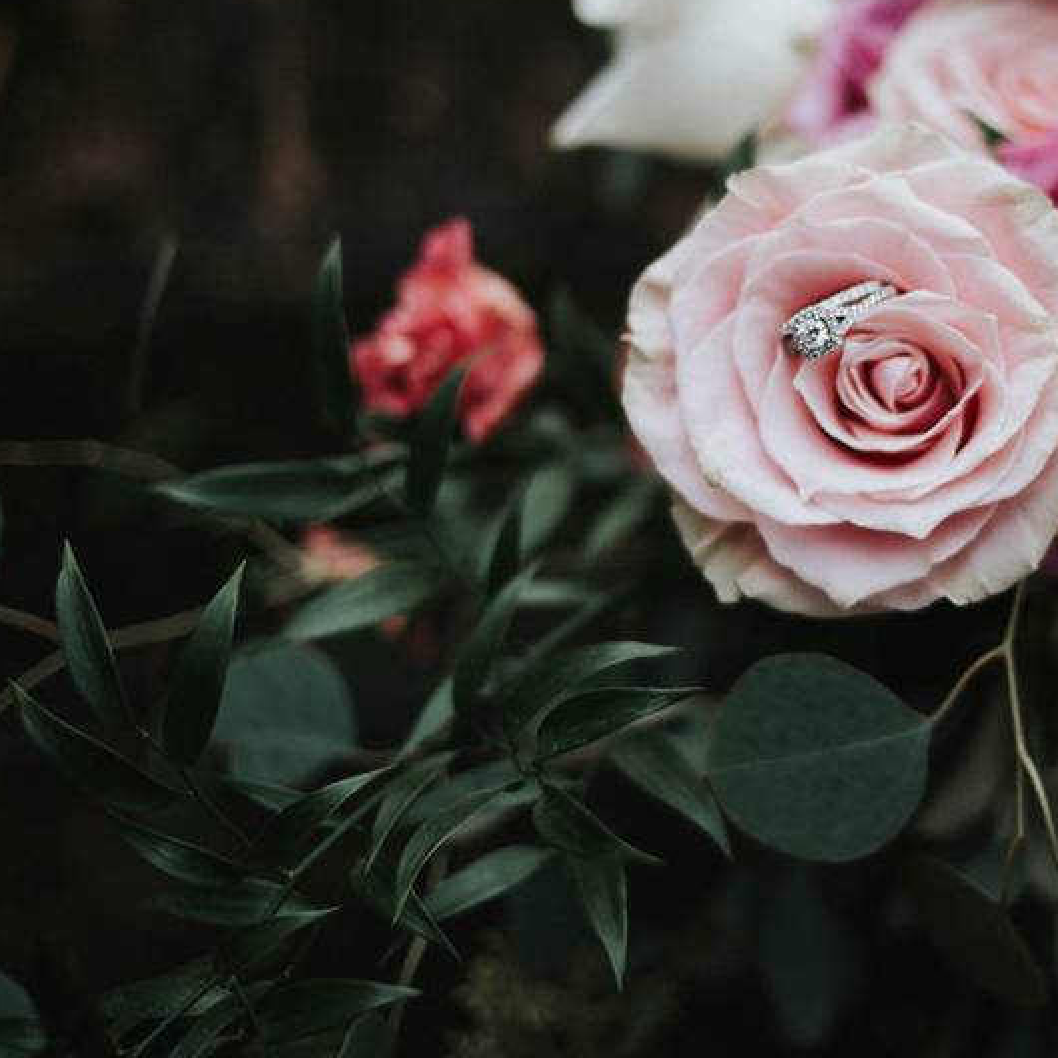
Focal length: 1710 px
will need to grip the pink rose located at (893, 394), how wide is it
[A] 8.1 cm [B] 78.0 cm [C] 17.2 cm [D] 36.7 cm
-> [A] 8.1 cm
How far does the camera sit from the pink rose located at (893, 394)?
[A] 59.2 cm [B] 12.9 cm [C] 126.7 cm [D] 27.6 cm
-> [D] 27.6 cm
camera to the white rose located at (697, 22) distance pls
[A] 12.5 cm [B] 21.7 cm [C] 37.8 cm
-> [C] 37.8 cm
